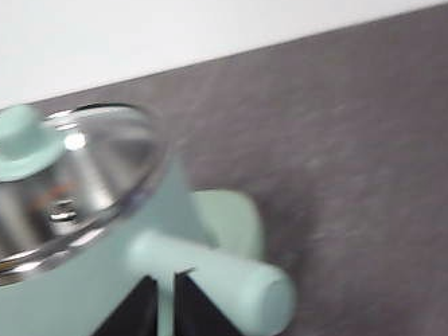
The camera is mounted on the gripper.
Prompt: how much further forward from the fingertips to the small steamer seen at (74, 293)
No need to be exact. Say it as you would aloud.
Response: one hundred fifty-two millimetres

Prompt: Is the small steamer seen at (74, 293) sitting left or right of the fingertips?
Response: left

